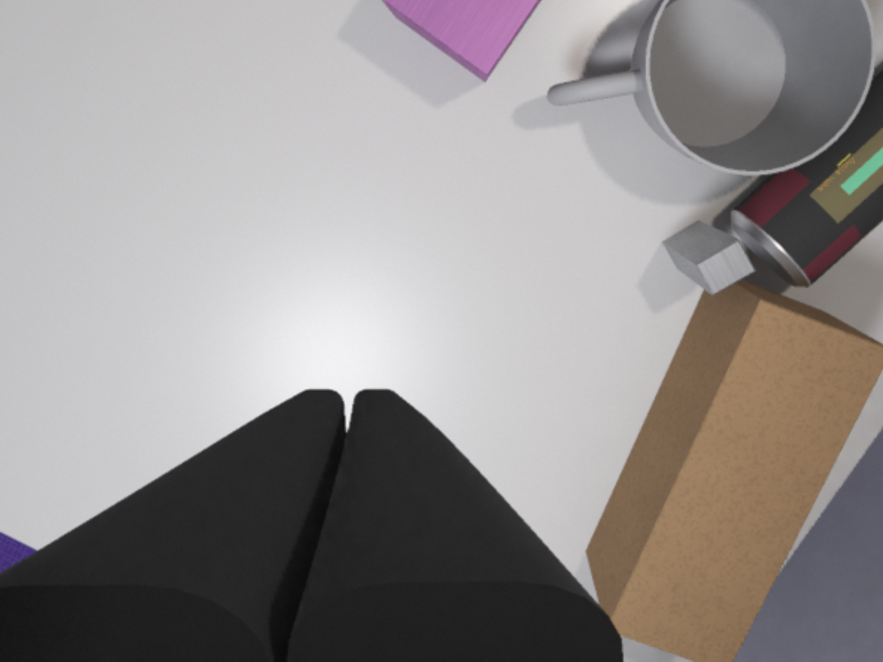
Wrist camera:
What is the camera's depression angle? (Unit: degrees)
76 degrees
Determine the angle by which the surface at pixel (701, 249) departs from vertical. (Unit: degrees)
0 degrees
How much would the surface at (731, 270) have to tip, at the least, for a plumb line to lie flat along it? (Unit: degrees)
90 degrees
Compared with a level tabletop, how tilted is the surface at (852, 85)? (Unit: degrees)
88 degrees
